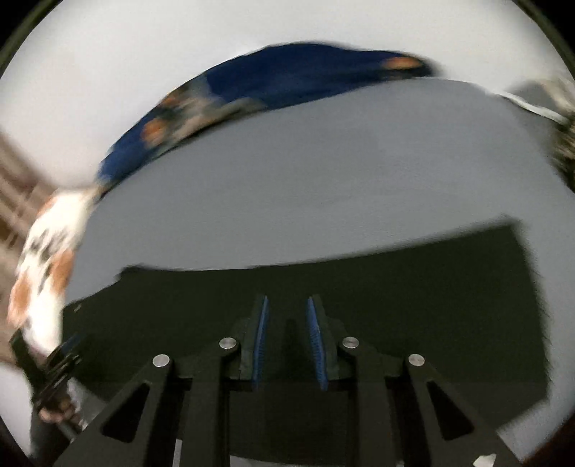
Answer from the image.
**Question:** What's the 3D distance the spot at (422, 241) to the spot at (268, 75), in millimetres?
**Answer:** Looks like 370 mm.

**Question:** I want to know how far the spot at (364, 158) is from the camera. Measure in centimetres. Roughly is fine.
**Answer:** It's about 24 cm away.

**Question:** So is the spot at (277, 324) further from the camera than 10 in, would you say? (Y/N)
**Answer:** N

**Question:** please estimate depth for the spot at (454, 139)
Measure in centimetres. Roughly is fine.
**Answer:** It's roughly 21 cm from the lens.

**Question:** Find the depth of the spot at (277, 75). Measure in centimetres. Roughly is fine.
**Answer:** Somewhere near 32 cm.

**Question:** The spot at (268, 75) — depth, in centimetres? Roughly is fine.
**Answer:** 32 cm from the camera.

